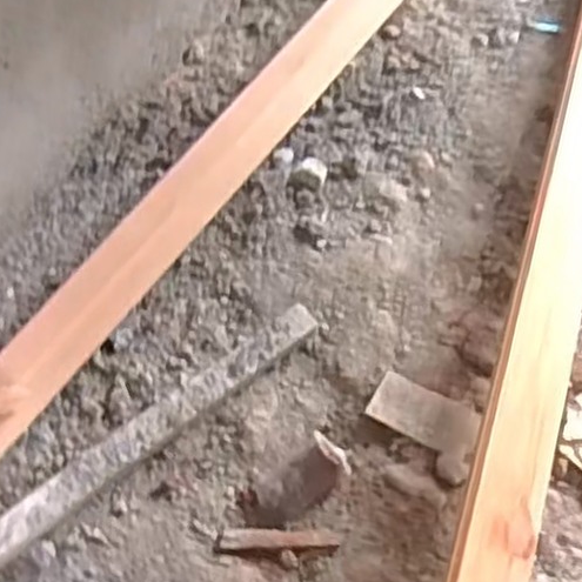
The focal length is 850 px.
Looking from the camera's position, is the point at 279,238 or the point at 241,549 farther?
the point at 279,238

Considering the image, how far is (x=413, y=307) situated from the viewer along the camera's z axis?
157.9cm

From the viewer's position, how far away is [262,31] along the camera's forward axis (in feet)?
5.95

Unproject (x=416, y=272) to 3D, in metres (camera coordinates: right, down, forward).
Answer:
(0.229, -0.029, 1.618)

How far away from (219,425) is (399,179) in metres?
0.61

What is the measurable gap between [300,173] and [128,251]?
38.8 cm

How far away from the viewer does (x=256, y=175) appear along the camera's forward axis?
1.63 m

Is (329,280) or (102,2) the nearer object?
(102,2)

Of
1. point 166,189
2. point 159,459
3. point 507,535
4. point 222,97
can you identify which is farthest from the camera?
point 222,97

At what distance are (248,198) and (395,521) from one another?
2.120 feet

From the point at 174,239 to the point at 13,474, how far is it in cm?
48.9

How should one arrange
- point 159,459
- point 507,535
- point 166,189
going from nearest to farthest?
point 507,535 < point 159,459 < point 166,189

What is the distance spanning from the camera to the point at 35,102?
140.7 cm

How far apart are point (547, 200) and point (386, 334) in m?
0.36

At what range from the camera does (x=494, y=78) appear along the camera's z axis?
1850 mm

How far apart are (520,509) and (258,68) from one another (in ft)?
3.31

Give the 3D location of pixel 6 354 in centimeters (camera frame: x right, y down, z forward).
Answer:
(-45.9, 10.3, 134.0)

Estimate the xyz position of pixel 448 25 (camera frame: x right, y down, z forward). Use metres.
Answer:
(0.322, -0.545, 1.891)

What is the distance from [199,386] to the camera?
141.6 cm

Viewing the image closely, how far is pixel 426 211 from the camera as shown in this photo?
1.69 meters

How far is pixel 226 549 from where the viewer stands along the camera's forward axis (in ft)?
4.31

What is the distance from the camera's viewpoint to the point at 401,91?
1788 mm

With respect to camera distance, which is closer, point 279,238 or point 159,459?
point 159,459
